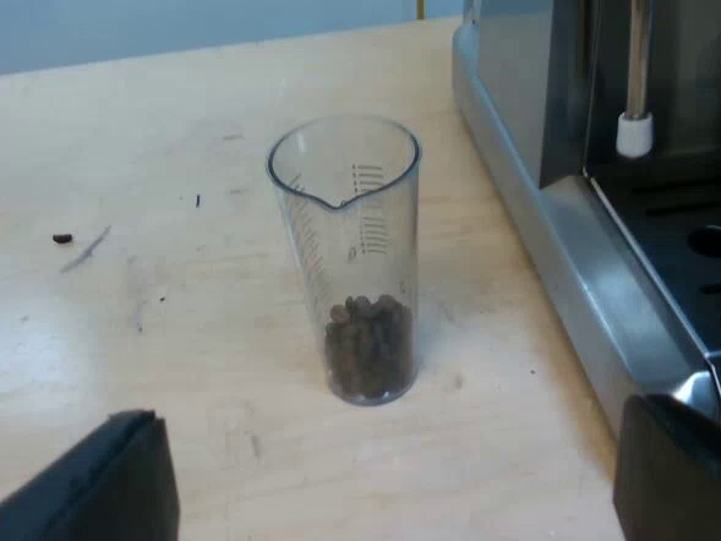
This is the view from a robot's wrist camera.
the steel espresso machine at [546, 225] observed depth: 316 mm
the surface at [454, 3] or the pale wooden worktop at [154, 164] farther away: The surface at [454, 3]
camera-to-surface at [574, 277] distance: 290 mm
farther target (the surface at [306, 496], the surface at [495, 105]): The surface at [495, 105]
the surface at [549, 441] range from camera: 290 mm
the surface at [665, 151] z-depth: 324 mm
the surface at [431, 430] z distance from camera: 299 mm
